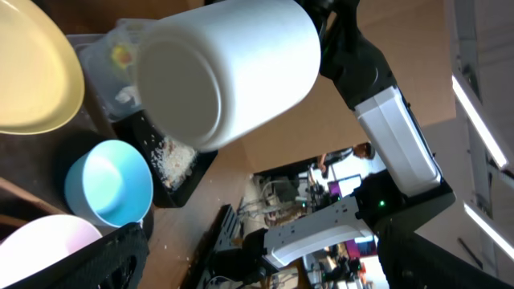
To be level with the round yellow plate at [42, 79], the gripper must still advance 26.2 centimetres.
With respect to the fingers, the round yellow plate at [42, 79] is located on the left.
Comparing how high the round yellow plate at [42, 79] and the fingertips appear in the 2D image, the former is higher.
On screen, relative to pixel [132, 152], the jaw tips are lower.
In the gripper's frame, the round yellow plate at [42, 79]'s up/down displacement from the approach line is 0.3 centimetres up.
